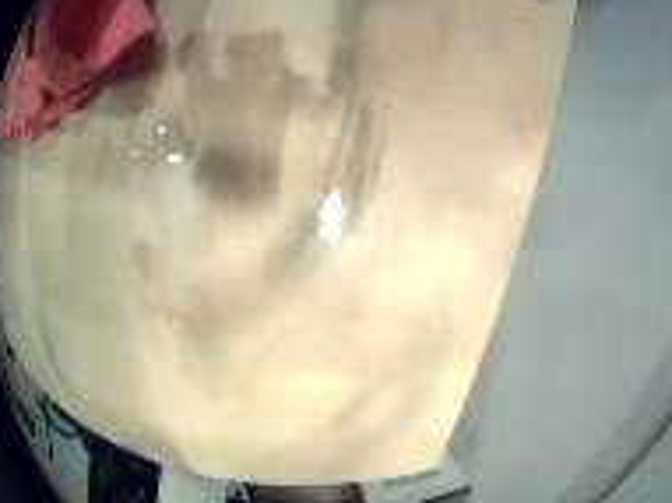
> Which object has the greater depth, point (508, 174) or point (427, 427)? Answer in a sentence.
The more distant is point (427, 427).
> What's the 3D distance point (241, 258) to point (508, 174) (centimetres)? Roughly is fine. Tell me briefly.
Best guess: 20 cm.
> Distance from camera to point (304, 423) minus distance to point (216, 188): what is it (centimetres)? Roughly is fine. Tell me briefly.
Estimated 7 cm.
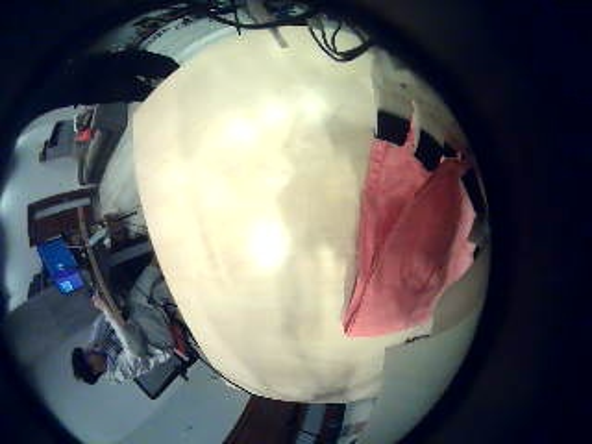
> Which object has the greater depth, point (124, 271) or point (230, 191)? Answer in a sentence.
The more distant is point (124, 271).
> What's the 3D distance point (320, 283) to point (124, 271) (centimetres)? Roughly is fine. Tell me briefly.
Best guess: 147 cm.
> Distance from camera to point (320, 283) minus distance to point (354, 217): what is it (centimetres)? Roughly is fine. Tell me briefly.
Estimated 3 cm.
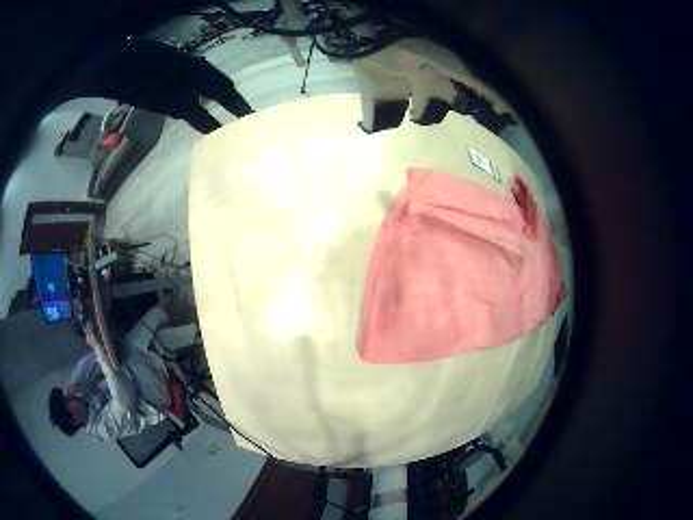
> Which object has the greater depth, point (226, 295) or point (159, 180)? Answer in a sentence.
The more distant is point (159, 180).
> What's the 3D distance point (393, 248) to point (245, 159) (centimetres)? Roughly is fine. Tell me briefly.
Best guess: 25 cm.
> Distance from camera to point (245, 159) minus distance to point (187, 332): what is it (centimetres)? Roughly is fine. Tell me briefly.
Estimated -75 cm.
